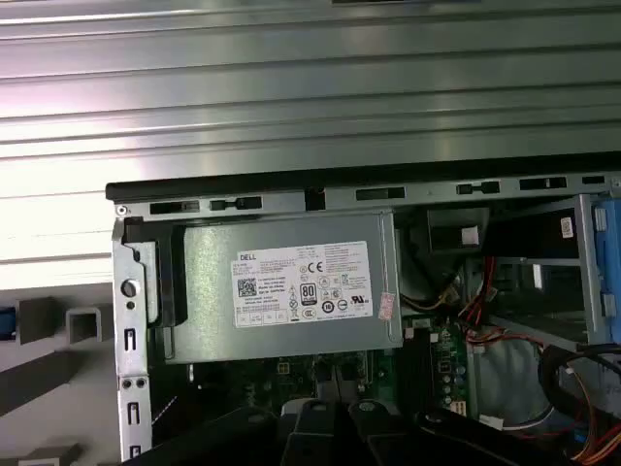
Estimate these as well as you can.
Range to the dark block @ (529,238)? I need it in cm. 27 cm
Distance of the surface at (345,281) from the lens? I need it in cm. 22 cm
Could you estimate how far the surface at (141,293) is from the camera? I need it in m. 0.20 m
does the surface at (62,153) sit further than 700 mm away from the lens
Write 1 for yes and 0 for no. 0
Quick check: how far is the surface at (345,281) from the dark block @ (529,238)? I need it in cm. 15 cm
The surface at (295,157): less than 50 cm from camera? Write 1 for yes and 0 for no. 1
